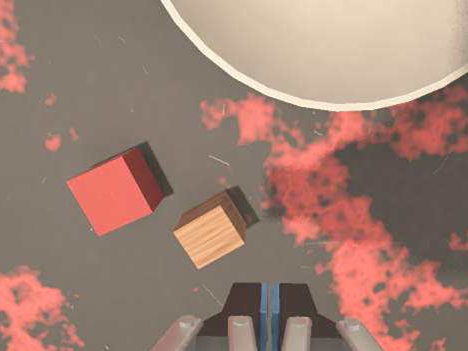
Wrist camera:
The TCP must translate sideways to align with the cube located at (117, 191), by 7.5 cm to the left.
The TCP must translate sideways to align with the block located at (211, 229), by 3.0 cm to the left.
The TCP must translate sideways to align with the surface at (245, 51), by 1.1 cm to the left.
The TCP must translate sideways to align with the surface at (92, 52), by 9.1 cm to the left.
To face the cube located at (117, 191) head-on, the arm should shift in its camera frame up.
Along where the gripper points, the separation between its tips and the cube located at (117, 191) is 7.7 cm.
